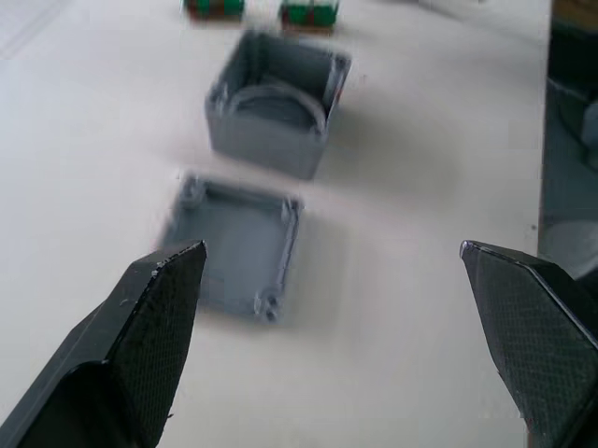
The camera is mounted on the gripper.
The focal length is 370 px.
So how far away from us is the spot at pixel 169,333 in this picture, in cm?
Depth: 7.4 cm.
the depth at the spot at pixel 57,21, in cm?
Maybe 28.6 cm.
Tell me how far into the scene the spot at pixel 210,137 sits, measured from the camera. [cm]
I'd estimate 23.7 cm.
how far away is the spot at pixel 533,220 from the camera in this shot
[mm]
The spot at pixel 533,220 sits about 259 mm away.
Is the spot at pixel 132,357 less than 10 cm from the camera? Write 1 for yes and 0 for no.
1
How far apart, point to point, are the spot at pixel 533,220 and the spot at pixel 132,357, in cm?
Somewhere around 27.9 cm.
